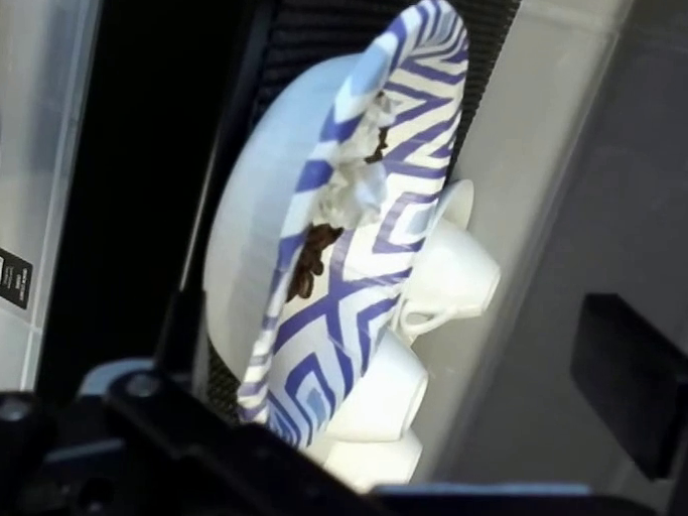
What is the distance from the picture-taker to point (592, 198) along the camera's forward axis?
1.596 feet

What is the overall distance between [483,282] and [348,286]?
17.3 centimetres

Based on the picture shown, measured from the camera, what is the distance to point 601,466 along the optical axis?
524mm

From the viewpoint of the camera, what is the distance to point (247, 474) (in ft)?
0.290

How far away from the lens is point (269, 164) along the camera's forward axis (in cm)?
18.2

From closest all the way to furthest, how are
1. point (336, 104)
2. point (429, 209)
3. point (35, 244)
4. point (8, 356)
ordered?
point (336, 104)
point (429, 209)
point (35, 244)
point (8, 356)

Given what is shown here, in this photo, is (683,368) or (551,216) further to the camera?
(551,216)

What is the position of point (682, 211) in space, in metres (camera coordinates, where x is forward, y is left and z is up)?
(0.472, -0.201, 0.028)

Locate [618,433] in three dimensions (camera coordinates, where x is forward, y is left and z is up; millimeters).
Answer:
(149, -52, -34)

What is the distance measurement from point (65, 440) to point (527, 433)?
0.470 metres

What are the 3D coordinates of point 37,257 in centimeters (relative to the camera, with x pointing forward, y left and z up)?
(67.9, 29.3, 0.0)

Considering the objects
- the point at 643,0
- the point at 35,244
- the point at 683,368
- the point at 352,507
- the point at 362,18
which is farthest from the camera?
the point at 35,244

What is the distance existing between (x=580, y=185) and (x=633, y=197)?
0.100 ft

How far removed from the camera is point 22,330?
2.319ft

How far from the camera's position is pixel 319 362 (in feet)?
0.908

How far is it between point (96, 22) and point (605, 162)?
0.361 m

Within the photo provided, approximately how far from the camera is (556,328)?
20.16 inches

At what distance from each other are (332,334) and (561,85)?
273 mm

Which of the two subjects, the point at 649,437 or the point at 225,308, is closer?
the point at 649,437

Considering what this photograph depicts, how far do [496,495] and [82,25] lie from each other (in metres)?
0.609

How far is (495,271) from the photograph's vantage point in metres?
0.456

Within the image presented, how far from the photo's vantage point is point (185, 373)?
123 millimetres

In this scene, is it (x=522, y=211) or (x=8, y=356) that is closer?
(x=522, y=211)
